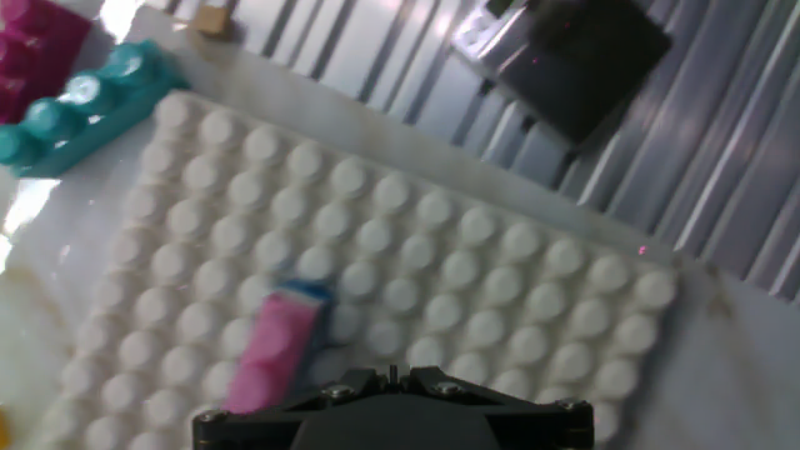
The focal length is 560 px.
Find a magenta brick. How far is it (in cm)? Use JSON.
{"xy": [45, 31], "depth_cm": 38.4}
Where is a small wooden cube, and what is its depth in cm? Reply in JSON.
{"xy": [215, 26], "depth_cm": 40.0}
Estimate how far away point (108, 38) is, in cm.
42.3
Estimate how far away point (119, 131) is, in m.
0.413
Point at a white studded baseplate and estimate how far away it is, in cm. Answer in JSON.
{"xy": [479, 294], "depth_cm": 38.7}
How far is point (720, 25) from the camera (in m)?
0.416
